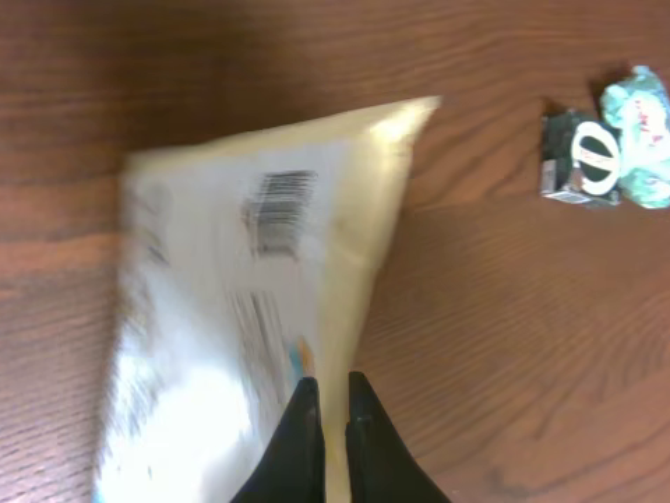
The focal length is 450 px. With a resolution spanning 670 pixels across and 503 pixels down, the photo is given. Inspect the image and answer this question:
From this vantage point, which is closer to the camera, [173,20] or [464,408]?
[173,20]

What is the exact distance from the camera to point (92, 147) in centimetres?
21.1

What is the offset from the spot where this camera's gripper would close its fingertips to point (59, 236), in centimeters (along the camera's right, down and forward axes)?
(-12.3, -4.1, 10.7)

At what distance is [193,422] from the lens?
20.5 cm

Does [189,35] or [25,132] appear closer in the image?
[25,132]

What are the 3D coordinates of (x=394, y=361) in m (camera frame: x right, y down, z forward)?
(0.037, 0.068, 0.282)

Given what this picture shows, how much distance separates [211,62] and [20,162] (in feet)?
0.351

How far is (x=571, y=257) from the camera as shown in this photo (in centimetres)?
36.7

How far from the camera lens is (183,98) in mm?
233

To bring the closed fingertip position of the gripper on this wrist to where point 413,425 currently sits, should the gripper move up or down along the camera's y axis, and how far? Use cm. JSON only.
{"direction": "down", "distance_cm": 7.4}

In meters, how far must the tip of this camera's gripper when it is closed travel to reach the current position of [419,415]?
0.211

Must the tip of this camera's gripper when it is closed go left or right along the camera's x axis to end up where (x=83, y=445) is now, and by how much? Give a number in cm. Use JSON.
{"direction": "left", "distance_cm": 11.1}

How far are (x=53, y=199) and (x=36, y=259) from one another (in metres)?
0.028

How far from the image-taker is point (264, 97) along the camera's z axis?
25.4cm

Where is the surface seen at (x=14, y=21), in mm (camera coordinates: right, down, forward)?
(-146, -105, 199)

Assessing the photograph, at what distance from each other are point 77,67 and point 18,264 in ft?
0.316

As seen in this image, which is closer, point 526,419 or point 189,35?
point 189,35

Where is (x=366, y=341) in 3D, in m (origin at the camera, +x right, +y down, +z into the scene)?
(0.019, 0.054, 0.272)

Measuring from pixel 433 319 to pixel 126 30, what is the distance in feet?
0.793

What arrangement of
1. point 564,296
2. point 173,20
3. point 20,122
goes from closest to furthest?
1. point 20,122
2. point 173,20
3. point 564,296

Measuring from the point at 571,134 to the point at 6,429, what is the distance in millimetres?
390

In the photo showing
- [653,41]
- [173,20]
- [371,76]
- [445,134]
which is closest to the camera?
[173,20]

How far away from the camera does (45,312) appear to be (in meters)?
0.197

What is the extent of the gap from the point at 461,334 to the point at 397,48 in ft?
0.645

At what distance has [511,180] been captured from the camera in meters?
0.342

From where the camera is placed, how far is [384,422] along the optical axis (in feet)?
0.243

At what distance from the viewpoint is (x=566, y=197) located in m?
0.359
